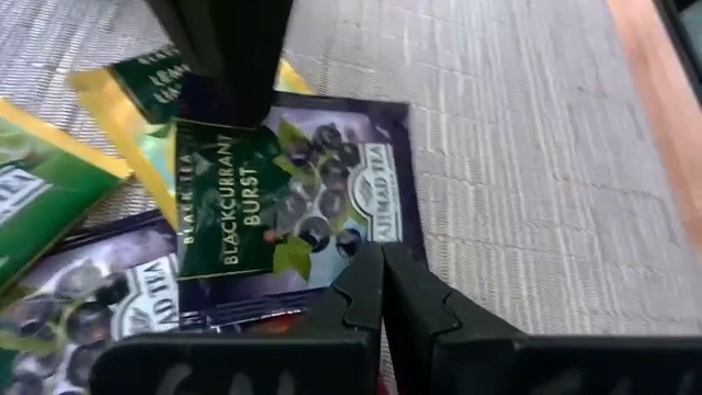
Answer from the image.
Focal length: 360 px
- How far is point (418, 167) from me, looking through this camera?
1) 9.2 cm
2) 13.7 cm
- 2
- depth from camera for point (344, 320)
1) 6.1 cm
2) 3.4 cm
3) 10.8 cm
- 1
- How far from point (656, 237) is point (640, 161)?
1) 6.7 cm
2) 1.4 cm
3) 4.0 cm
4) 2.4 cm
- 3
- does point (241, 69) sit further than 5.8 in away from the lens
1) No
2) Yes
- 1
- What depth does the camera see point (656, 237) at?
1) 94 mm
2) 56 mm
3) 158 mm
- 3
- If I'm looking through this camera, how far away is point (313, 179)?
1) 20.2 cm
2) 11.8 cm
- 2
